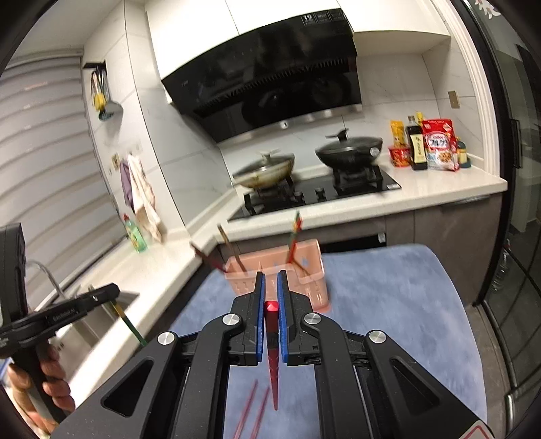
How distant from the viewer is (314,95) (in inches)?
35.86

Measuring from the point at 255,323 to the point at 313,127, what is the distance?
123.2 centimetres

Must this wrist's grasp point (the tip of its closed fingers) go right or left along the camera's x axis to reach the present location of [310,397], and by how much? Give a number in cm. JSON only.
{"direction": "right", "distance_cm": 6.0}

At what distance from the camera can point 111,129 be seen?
2.459 ft

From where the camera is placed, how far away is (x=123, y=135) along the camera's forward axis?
75.3cm

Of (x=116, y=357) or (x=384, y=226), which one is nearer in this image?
(x=116, y=357)

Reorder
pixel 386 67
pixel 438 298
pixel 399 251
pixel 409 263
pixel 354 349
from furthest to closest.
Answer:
pixel 386 67 → pixel 399 251 → pixel 409 263 → pixel 438 298 → pixel 354 349

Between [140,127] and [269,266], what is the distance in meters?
0.828

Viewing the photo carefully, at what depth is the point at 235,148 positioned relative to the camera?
1275mm

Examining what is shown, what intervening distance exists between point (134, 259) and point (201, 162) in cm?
64.5

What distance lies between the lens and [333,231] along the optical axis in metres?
0.747

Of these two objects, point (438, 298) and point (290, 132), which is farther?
point (290, 132)

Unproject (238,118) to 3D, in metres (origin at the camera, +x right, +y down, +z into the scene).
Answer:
(-0.186, -0.608, 1.054)

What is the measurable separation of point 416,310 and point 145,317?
0.666 m

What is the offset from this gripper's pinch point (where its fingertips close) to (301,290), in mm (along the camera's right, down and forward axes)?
(55, 86, 258)

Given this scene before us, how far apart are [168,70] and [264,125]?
636mm

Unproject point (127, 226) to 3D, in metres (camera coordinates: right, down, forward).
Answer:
(-0.780, -0.005, 0.938)

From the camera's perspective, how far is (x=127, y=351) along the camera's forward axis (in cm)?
37.5

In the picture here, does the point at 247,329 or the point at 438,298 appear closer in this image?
the point at 247,329

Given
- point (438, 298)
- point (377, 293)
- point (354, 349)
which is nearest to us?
point (354, 349)

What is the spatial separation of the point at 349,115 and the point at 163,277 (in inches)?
48.09

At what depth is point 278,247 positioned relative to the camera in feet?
2.709

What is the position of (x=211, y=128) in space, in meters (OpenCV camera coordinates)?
(-0.359, -0.583, 1.100)

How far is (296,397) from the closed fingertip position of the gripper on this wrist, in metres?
0.278

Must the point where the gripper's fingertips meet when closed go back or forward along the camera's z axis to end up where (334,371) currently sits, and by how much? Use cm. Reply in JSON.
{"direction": "back", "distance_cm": 8.2}

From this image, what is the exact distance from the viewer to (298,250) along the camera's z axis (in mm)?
416

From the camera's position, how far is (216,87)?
796mm
